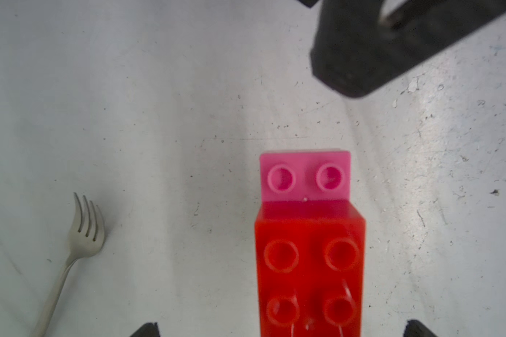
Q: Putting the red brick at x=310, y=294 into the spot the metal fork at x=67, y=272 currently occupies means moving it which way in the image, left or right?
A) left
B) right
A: A)
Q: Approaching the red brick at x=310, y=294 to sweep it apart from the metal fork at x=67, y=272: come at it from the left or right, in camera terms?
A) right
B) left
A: B)
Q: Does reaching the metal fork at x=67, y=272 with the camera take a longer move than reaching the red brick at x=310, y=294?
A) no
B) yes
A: B)
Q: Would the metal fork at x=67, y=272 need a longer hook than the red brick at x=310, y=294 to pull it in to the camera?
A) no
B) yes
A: B)
